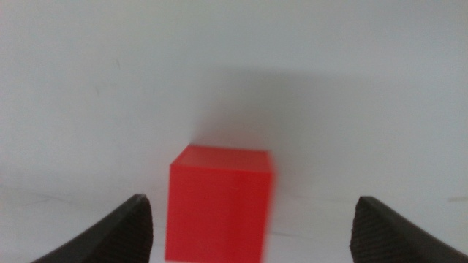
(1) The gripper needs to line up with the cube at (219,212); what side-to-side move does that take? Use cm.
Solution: About 1.3 cm to the left.
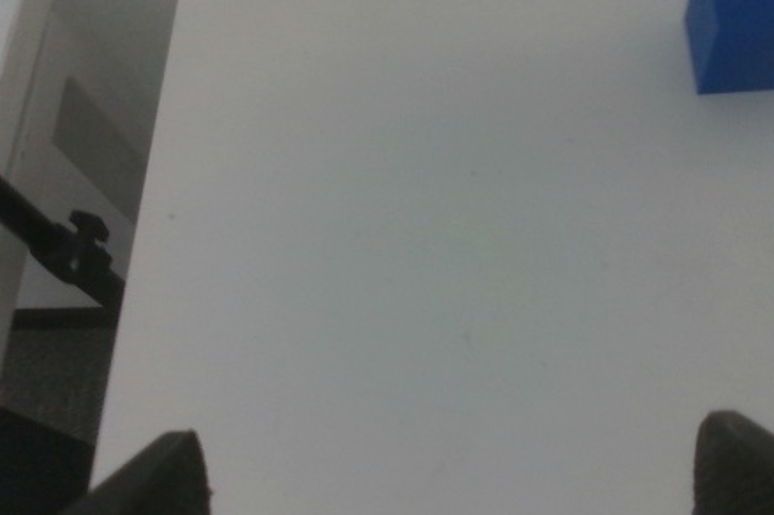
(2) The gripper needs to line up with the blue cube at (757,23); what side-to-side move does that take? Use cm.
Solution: About 14.2 cm to the right.
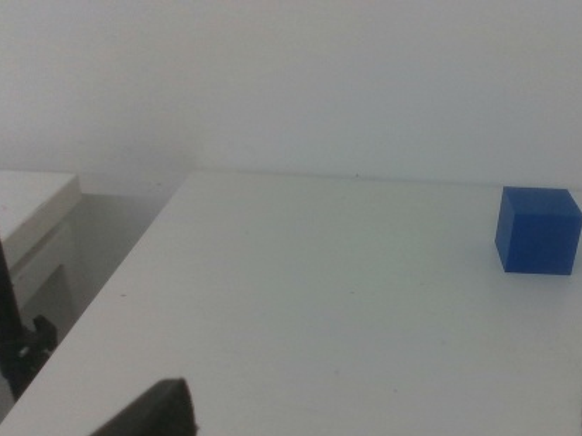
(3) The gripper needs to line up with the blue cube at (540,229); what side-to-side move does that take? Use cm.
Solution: About 11.8 cm to the right.
